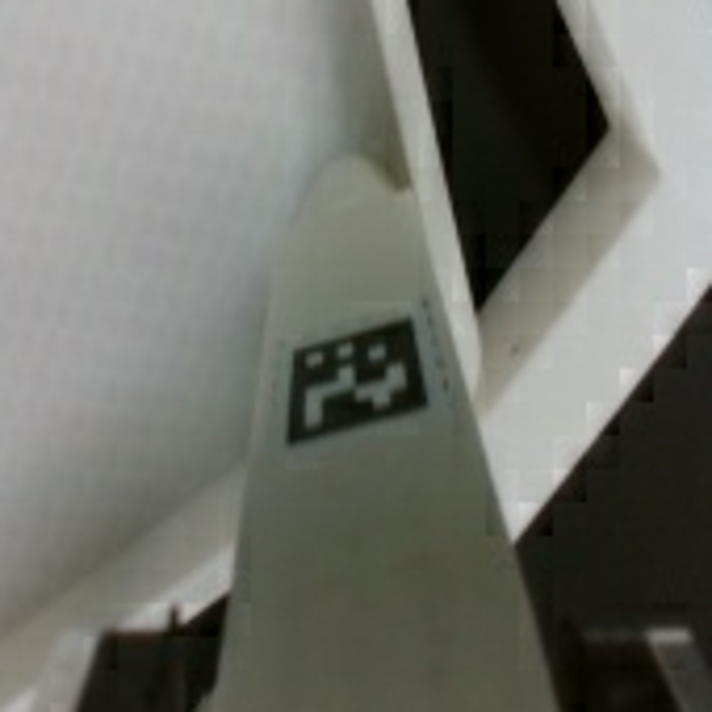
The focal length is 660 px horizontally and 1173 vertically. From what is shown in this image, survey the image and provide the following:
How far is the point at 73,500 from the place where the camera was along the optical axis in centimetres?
18.7

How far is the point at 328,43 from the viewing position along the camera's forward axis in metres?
0.164

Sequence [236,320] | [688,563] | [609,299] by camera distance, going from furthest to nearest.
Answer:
[688,563], [236,320], [609,299]

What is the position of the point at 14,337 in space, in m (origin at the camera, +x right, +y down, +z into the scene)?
(-0.093, -0.003, 0.176)

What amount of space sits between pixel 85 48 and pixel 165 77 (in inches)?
0.78

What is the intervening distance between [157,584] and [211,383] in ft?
0.112

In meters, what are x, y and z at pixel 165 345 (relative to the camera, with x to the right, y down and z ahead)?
(-0.052, -0.002, 0.179)

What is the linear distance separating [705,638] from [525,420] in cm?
9.1

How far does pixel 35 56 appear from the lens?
0.161m

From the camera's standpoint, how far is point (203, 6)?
161 mm

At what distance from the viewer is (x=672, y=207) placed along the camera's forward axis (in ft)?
0.504

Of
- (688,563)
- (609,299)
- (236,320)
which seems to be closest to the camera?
(609,299)

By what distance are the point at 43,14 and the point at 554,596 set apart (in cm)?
16.9

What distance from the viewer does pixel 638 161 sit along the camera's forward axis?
0.520 feet

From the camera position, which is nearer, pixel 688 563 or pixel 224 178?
pixel 224 178

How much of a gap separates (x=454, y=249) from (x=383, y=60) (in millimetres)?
34

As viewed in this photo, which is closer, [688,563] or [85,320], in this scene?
[85,320]

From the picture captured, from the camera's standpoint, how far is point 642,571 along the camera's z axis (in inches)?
8.02

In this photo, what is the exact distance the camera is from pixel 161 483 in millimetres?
187

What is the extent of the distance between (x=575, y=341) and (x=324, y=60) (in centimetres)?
7.2

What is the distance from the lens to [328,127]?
0.169 meters

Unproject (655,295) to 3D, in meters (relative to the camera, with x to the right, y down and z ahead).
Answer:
(0.069, -0.008, 0.158)
